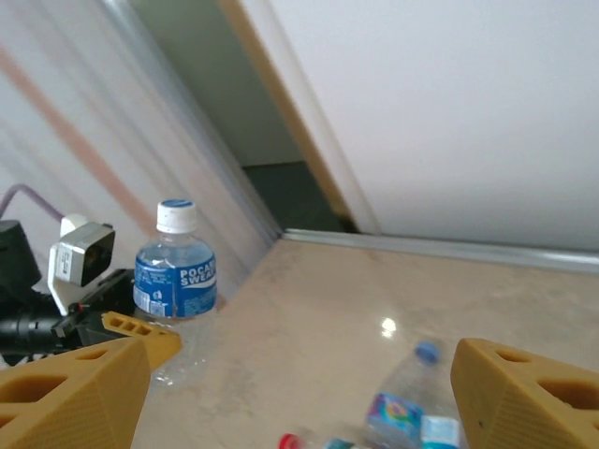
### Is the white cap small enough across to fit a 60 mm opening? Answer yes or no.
yes

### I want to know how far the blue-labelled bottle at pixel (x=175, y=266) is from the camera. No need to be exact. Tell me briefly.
About 286 mm.

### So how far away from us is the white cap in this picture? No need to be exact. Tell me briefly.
Roughly 288 mm.

